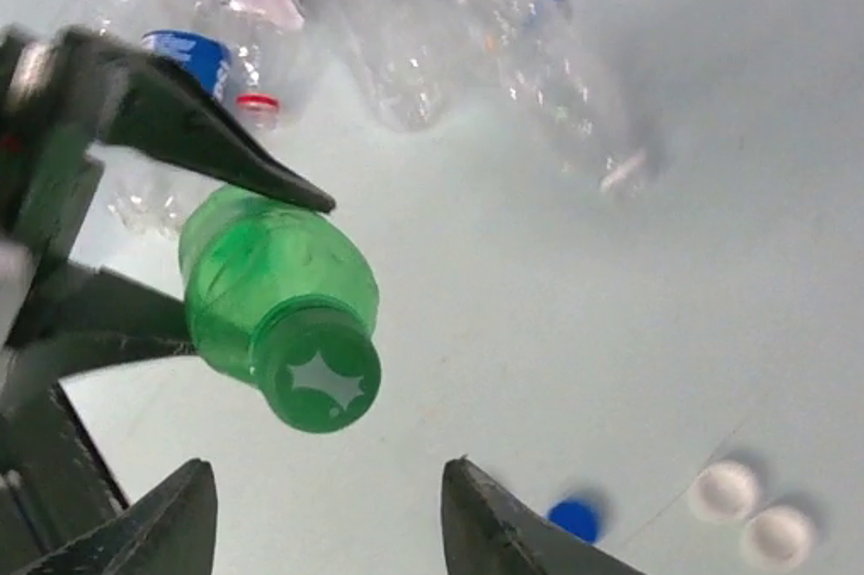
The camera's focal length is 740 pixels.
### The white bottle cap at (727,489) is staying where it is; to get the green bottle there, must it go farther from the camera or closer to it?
Farther.

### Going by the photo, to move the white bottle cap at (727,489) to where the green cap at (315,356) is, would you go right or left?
Left.

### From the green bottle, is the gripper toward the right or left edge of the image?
Right.

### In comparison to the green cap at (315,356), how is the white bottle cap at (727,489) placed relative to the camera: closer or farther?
Farther.

